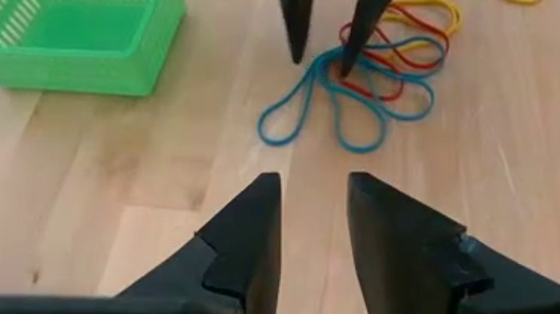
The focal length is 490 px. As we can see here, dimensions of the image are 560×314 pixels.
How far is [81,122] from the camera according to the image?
0.327 meters

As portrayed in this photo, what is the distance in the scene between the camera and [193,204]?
28.5cm

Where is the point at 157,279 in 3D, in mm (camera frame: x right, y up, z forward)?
(-15, -15, 62)

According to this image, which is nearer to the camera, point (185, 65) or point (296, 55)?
point (296, 55)

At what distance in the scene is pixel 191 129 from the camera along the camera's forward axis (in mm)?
311

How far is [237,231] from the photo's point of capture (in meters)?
0.076

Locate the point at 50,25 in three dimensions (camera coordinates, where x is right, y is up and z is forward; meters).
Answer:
(-0.183, 0.105, 0.380)

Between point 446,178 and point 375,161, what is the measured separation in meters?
0.039

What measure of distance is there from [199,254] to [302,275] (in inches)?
7.65

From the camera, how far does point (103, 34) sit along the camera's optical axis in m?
0.366

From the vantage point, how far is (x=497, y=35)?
31.5 cm

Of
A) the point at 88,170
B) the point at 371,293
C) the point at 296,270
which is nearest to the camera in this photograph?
the point at 371,293

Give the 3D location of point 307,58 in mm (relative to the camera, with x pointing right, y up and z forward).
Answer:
(18, 67, 328)

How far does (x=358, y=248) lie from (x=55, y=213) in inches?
9.73

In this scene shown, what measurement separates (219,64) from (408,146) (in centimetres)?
13.9

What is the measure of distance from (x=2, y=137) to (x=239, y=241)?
318 millimetres

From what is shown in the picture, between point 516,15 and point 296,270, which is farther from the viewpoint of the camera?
point 516,15

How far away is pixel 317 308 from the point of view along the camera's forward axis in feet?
0.811

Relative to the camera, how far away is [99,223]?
0.942 ft

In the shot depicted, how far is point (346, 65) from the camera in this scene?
29.3cm

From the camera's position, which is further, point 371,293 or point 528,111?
point 528,111

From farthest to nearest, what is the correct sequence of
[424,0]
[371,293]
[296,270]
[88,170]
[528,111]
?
[424,0] → [88,170] → [528,111] → [296,270] → [371,293]

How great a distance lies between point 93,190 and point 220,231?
246 millimetres
